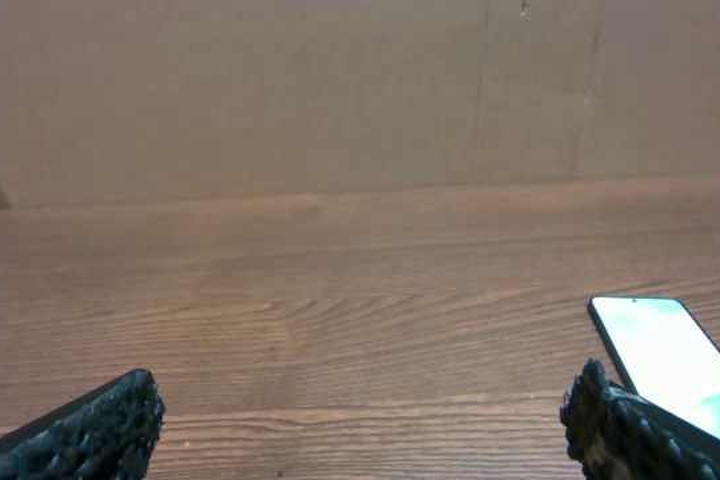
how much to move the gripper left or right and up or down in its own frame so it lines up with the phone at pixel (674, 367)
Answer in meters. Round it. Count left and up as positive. (-0.22, -0.14)
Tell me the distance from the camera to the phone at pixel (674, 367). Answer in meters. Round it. 0.31
